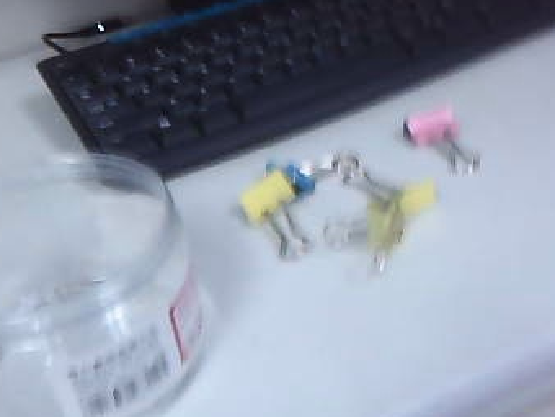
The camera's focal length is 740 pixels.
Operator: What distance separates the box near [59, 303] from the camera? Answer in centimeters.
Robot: 22.9
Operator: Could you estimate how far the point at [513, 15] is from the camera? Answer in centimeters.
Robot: 47.2
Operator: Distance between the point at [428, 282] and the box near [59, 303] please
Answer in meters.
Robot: 0.154
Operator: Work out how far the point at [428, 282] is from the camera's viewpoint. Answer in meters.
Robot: 0.309
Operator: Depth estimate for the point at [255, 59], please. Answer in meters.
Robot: 0.445
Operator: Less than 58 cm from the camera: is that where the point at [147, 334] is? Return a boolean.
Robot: True
